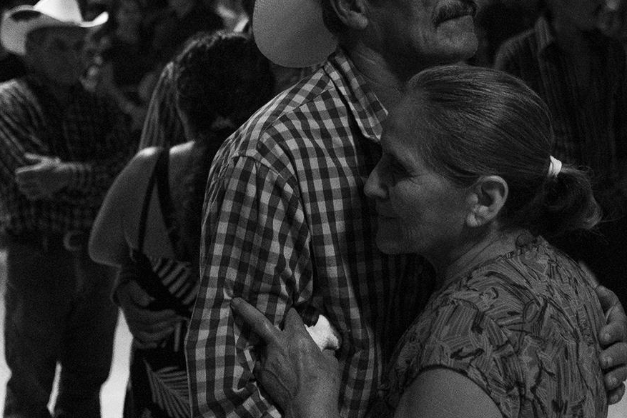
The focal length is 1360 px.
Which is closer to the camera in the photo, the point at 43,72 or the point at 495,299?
the point at 495,299

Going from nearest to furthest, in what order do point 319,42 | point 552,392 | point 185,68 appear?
point 552,392 → point 319,42 → point 185,68

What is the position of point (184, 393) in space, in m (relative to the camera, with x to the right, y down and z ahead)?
(-0.26, 0.37, 2.75)

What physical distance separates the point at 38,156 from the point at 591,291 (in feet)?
9.42

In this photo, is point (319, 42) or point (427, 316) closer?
point (427, 316)

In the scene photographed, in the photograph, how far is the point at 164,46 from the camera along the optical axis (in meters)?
9.25

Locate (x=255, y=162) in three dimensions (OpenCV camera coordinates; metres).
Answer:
(-0.07, -0.06, 1.66)

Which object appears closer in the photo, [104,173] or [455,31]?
[455,31]

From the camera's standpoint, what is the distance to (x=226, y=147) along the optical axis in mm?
1780

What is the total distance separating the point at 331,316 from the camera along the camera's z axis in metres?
1.69

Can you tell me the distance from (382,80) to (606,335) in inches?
17.4

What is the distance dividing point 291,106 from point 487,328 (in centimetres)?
42

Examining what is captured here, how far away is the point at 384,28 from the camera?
1764mm

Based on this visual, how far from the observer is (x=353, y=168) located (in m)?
1.71

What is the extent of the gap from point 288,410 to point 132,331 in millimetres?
1407

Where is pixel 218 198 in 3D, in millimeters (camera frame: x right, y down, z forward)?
(-116, -13, 1679)

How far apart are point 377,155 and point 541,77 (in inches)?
114

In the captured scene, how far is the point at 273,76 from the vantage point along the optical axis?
9.53 feet

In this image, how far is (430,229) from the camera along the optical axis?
5.13ft

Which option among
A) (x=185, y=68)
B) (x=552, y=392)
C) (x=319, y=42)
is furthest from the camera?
(x=185, y=68)

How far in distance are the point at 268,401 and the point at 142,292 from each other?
4.62 feet

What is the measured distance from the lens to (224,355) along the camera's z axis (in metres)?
1.56

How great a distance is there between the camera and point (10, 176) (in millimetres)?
4226
